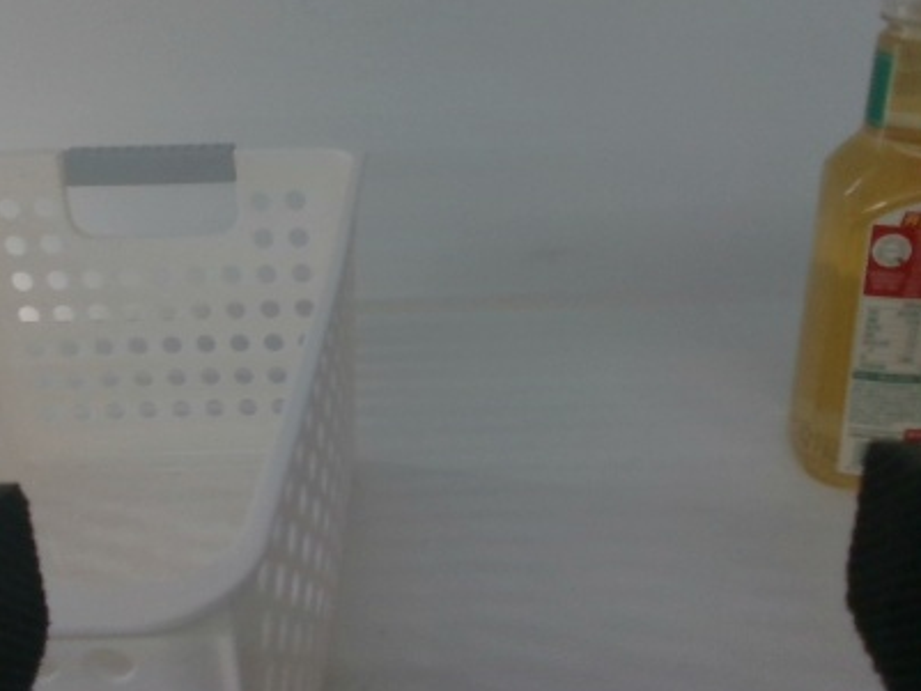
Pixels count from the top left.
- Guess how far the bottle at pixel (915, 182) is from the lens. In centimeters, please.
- Depth: 37.2 cm.
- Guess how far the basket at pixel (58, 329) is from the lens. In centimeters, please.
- Depth: 46.1 cm.
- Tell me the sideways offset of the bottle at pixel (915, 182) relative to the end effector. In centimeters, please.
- Best guess: 17.9 cm right.
